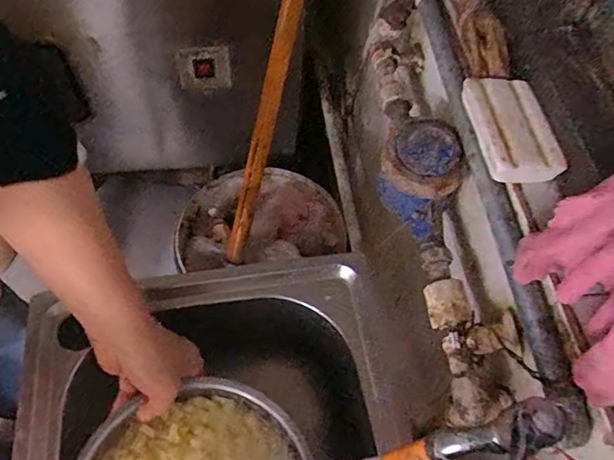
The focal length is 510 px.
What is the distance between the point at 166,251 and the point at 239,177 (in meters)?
0.195

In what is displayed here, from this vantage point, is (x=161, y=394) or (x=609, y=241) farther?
(x=161, y=394)

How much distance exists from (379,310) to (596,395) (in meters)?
0.214

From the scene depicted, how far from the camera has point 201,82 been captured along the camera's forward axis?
83.9 cm

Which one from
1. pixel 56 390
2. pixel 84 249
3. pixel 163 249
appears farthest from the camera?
pixel 163 249

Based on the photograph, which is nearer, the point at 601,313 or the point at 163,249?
the point at 601,313

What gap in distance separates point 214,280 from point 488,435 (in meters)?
0.307

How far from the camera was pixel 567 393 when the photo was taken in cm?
35.8

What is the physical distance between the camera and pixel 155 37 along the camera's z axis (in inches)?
31.79

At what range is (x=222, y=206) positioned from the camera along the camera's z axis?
95.5 cm

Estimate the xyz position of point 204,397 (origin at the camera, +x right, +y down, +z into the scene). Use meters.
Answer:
(-0.103, 0.168, 0.516)

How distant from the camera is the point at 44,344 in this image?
49.5 centimetres

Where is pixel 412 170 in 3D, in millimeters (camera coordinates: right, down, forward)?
(99, -56, 483)

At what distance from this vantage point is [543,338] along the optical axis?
0.385m

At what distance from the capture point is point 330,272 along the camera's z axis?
1.821ft

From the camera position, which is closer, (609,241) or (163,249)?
(609,241)

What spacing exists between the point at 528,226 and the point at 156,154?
736 mm

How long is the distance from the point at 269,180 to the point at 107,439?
0.607m

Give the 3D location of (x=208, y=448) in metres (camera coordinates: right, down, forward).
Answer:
(-0.094, 0.208, 0.490)

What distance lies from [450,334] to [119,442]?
12.79 inches

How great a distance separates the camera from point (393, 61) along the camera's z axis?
62.8cm

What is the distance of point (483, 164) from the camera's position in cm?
44.4

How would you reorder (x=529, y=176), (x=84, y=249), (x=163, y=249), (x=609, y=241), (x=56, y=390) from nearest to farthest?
(x=609, y=241) → (x=84, y=249) → (x=529, y=176) → (x=56, y=390) → (x=163, y=249)
